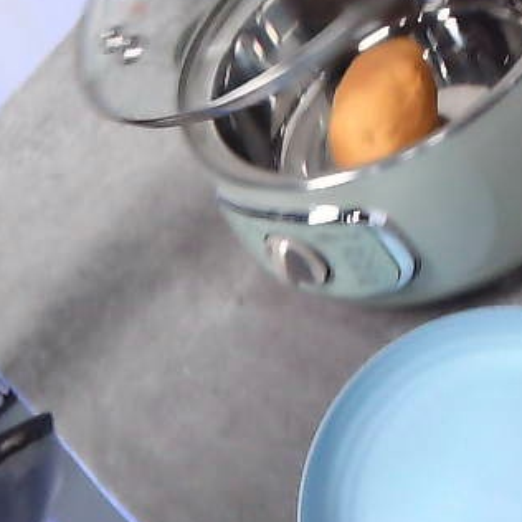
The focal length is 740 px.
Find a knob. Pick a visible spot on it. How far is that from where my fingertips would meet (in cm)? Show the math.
Where the fingertips would meet: at (321, 433), depth ≈ 13.4 cm
Knob: at (296, 260), depth ≈ 40.0 cm
Forward = object depth − fingertip depth = 40.0 − 13.4 = 26.6 cm
Right of the fingertips ≈ -1.4 cm
Down from the fingertips ≈ -4.2 cm
Straight-line distance = √(forward² + right² + down²) = √(26.6² + (-1.4)² + (-4.2)²) = 27.0 cm
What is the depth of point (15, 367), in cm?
59.8
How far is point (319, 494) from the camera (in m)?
0.405
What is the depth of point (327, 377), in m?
0.463
